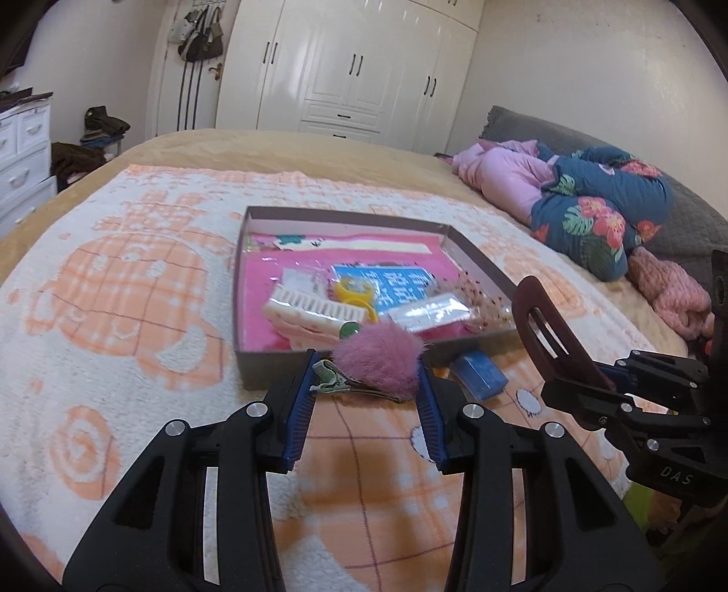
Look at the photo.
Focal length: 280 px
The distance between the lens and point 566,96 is 126.0 cm.
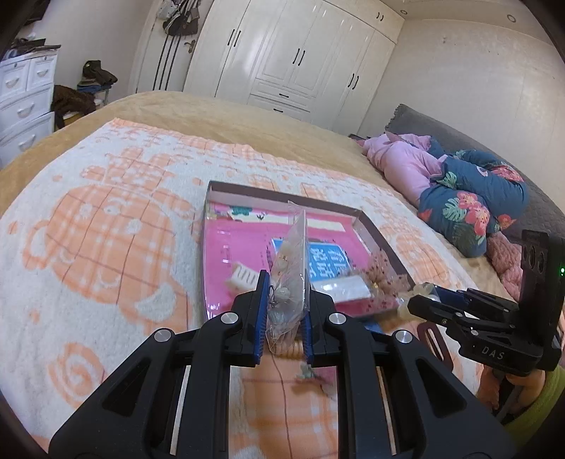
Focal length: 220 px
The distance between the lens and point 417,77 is 171.3 cm.
